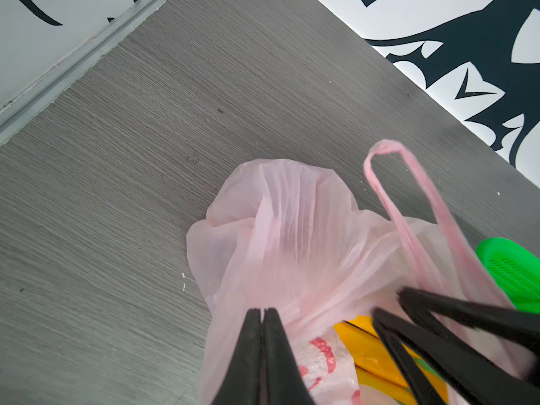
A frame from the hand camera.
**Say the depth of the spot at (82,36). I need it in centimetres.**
approx. 30.1 cm

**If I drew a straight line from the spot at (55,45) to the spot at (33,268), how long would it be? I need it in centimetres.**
approx. 26.7 cm

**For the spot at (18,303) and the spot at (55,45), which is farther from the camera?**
the spot at (55,45)

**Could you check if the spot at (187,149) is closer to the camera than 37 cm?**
yes

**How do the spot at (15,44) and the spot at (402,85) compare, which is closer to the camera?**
the spot at (15,44)

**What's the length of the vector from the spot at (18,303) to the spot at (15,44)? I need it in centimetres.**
approx. 26.1 cm

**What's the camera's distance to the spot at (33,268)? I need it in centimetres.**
approx. 19.9 cm

